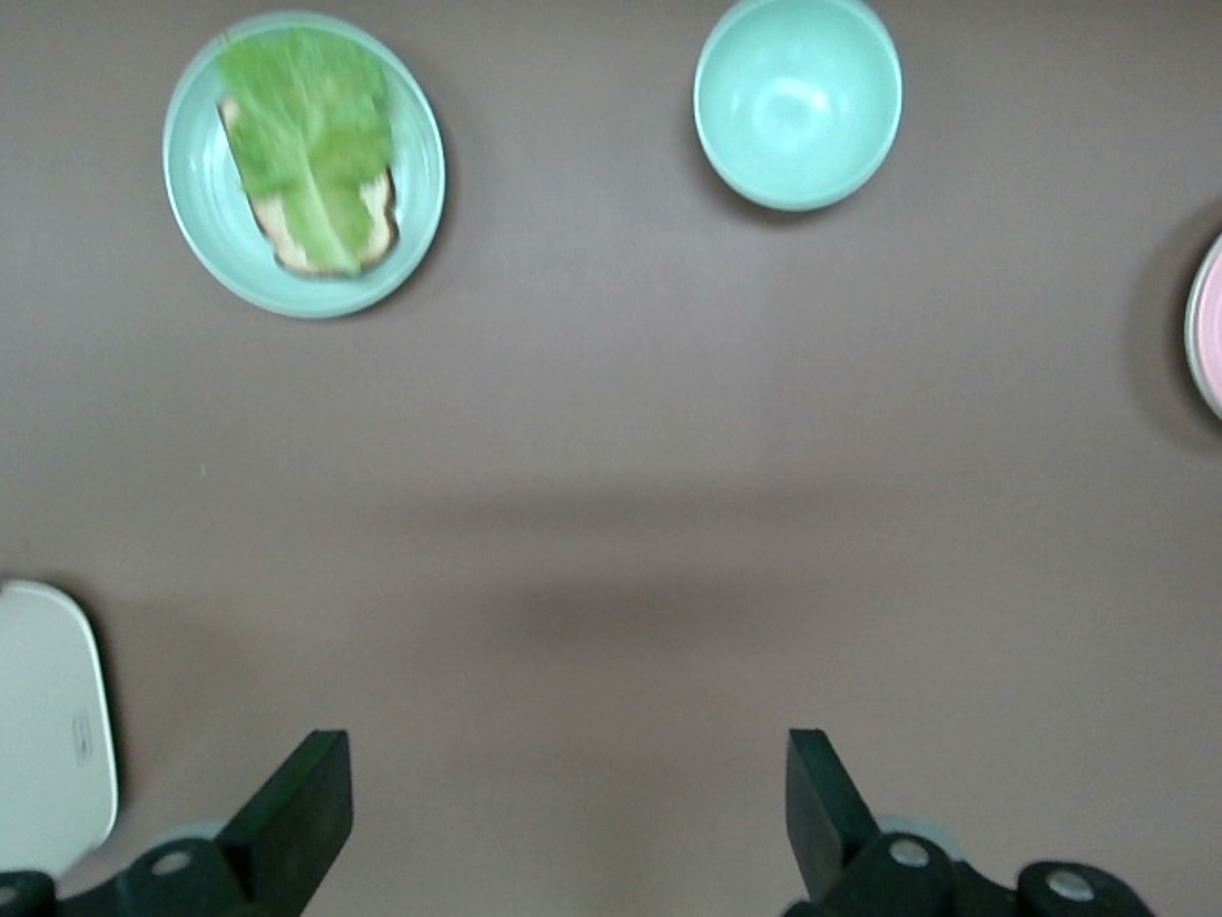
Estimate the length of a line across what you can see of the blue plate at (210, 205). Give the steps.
Real size ≈ 19.8 cm
Opposite edges: (163, 165), (443, 165)
Size in pixels = 443 − 163 = 280 px
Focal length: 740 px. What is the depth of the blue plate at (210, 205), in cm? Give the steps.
Distance from the camera = focal length × real size / size in pixels = 740 × 19.8 / 280 = 52.3 cm
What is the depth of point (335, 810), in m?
0.14
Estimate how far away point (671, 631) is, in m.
0.59
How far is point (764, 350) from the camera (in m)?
0.55
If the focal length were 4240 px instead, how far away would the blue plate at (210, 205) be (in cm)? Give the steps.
Distance from the camera = focal length × real size / size in pixels = 4240 × 19.8 / 280 = 299.8 cm
